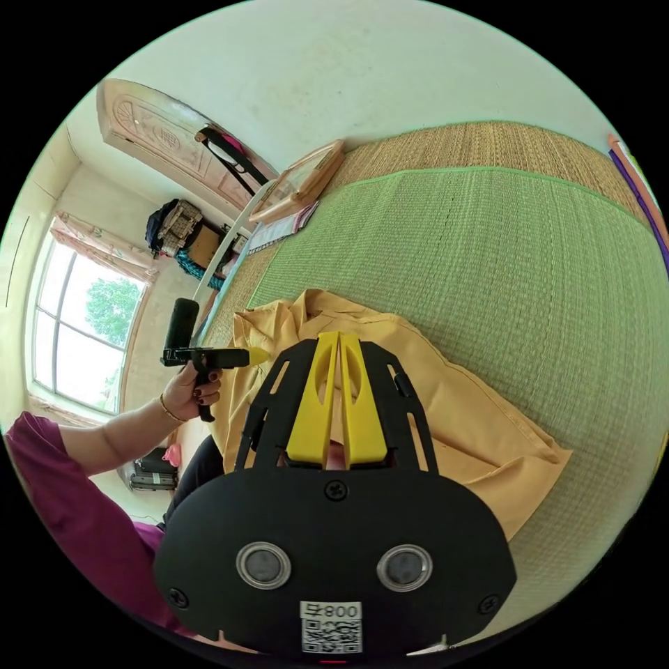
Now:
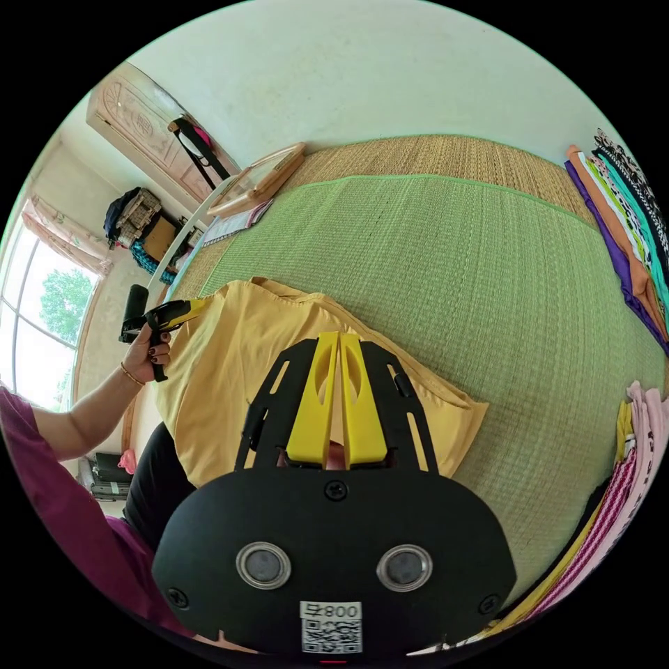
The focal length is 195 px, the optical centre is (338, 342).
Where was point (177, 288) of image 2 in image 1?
[225, 297]
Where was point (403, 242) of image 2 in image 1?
[482, 248]
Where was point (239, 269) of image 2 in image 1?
[289, 279]
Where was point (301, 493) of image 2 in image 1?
on the gripper
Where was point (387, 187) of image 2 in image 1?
[449, 181]
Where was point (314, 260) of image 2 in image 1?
[377, 269]
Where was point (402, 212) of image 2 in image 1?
[473, 211]
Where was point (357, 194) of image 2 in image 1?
[415, 191]
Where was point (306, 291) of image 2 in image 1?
[371, 307]
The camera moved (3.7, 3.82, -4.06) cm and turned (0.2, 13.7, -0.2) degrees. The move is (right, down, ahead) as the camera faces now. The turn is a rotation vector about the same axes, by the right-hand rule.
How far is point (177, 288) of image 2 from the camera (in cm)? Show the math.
Match in image 1: (225, 297)
Lens distortion: too large to triangulate
Estimated depth ≈ 65.7 cm
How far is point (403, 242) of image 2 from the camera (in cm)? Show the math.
Match in image 1: (482, 248)
Lens distortion: too large to triangulate
Estimated depth ≈ 29.7 cm
